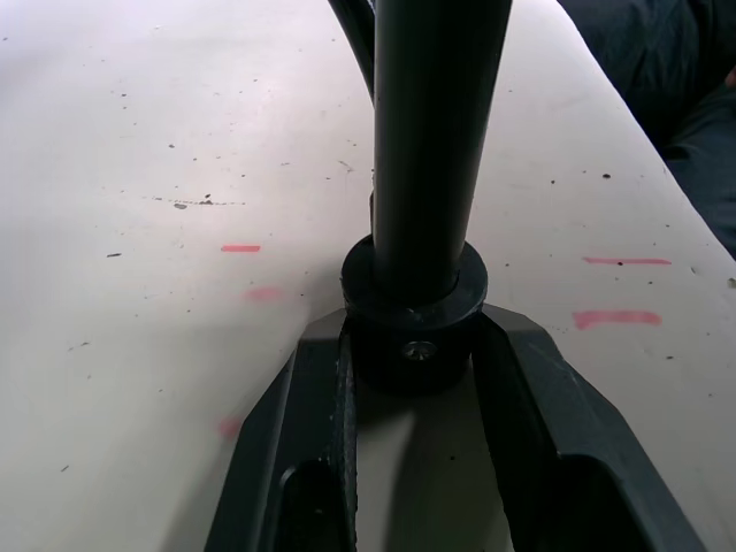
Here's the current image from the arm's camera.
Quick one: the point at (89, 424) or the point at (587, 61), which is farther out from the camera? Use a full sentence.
Ranking the point at (587, 61) and the point at (89, 424) by depth, the farther comes out as the point at (587, 61).
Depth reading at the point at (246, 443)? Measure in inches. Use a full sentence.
The distance between the camera and the point at (246, 443) comes out to 2.5 inches.
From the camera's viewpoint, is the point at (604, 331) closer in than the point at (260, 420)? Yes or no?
No
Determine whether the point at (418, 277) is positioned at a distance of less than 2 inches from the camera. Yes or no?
No
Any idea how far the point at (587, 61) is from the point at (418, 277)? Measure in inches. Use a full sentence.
From the point at (587, 61) to the point at (418, 277) it is 7.9 inches.
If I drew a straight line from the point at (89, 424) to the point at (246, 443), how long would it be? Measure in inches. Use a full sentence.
The Euclidean distance from the point at (89, 424) to the point at (246, 443) measures 2.0 inches.
